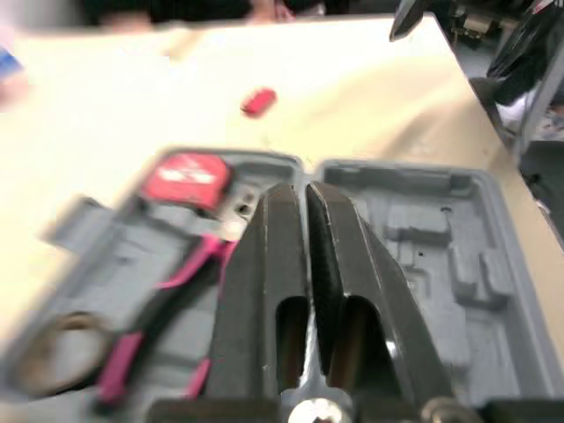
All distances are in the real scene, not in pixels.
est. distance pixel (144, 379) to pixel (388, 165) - 19.9 cm
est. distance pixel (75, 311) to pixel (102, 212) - 7.0 cm
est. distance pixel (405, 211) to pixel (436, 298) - 6.0 cm
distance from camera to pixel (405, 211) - 21.8 cm
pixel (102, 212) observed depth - 23.5 cm
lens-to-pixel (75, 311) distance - 19.1 cm
